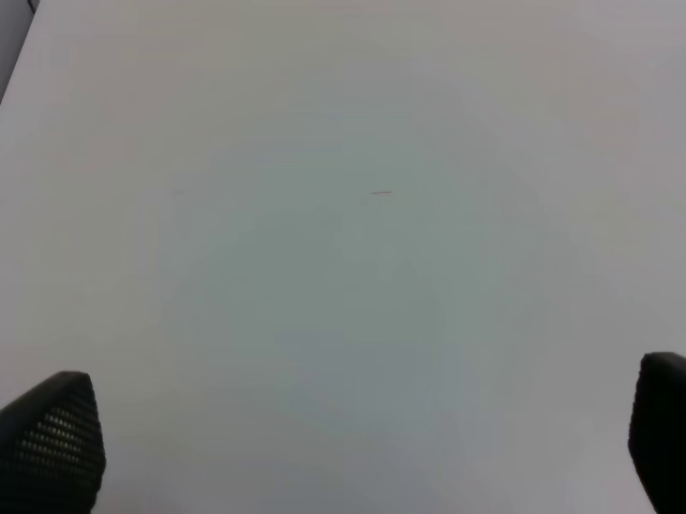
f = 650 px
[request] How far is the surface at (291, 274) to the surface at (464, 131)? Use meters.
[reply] 0.171 meters
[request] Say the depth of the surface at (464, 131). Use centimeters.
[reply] 47.8 centimeters
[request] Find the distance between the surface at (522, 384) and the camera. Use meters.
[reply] 0.373 meters
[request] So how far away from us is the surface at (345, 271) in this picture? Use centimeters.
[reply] 41.7 centimeters
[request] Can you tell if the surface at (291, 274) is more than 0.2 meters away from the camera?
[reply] yes
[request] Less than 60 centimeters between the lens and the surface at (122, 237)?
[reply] yes
